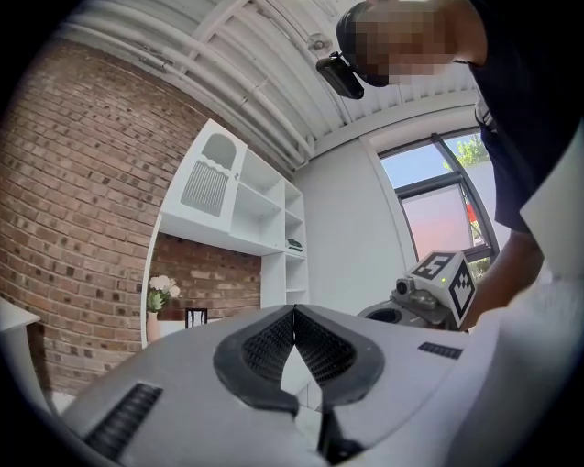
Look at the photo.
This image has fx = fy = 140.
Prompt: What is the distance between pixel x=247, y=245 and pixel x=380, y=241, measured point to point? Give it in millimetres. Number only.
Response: 1119

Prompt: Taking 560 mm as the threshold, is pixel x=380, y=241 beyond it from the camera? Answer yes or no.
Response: yes

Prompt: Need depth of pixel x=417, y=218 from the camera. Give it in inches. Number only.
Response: 48.2

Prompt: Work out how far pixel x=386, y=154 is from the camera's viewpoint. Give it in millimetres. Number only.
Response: 1574

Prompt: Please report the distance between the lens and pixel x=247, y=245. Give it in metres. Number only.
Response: 0.813

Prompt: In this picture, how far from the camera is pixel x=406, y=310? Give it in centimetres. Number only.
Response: 13.5

